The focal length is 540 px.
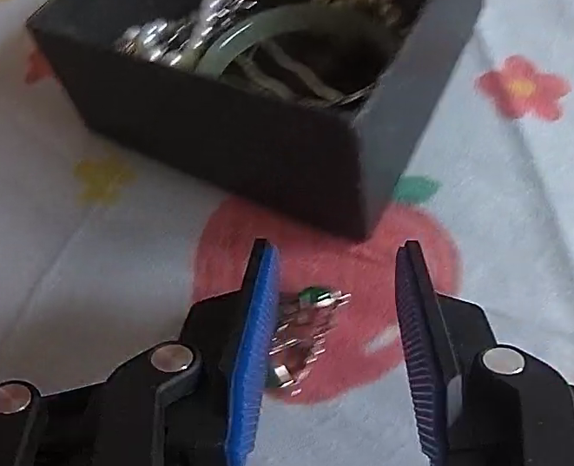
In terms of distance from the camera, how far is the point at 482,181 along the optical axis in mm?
164

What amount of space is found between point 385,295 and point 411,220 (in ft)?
0.086

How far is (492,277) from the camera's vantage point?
14.7 centimetres

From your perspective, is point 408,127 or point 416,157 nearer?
point 408,127

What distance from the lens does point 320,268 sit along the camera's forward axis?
15.9 centimetres

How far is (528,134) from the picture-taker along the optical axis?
0.171 meters

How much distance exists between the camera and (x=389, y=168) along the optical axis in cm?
14.8

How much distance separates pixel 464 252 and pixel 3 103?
0.214m

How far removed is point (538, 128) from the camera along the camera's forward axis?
171mm

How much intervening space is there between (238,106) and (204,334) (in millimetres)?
61

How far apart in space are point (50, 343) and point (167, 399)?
0.331 feet

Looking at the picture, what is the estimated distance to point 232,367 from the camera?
0.084m

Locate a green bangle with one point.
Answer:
(245, 54)

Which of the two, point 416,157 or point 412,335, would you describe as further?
point 416,157

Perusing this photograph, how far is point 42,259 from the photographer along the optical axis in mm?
177

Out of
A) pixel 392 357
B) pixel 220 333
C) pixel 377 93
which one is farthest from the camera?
pixel 392 357

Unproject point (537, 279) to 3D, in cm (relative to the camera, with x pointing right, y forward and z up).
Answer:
(7.2, 14.4, -1.6)

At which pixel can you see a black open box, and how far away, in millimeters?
(254, 141), 139 millimeters

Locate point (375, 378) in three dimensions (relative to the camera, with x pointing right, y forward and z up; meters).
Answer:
(0.023, 0.139, -0.040)
